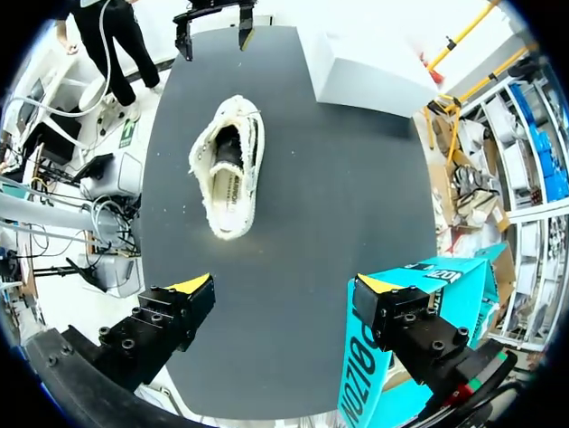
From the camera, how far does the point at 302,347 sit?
31.1cm

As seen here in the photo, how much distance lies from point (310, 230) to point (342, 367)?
32.8cm

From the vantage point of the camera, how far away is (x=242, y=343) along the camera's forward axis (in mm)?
301

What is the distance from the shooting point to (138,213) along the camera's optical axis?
0.882m

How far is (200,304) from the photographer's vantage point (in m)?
0.088

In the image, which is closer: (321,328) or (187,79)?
(321,328)

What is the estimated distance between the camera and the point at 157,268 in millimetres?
301

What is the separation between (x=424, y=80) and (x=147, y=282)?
0.750 m

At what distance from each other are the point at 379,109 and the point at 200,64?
49.3 cm

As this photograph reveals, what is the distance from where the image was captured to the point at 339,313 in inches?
12.86

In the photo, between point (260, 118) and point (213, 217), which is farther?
point (260, 118)

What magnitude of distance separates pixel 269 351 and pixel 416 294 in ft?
1.121

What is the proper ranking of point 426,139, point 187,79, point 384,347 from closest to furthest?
point 384,347, point 187,79, point 426,139

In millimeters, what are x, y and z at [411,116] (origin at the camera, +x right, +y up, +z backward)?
(358, 275, -398)

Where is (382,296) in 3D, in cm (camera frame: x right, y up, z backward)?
(4.8, -4.1, -7.9)

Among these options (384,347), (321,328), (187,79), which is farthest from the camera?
(187,79)

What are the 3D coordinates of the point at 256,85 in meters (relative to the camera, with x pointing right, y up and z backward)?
(-0.064, 0.296, -0.366)

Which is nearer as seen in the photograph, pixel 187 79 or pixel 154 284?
pixel 154 284

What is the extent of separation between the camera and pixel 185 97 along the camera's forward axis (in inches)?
13.64

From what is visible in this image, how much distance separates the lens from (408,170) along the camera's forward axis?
38.3 cm

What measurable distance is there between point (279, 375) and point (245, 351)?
9.9 centimetres

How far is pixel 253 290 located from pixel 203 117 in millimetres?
361

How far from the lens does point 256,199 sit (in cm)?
33.7
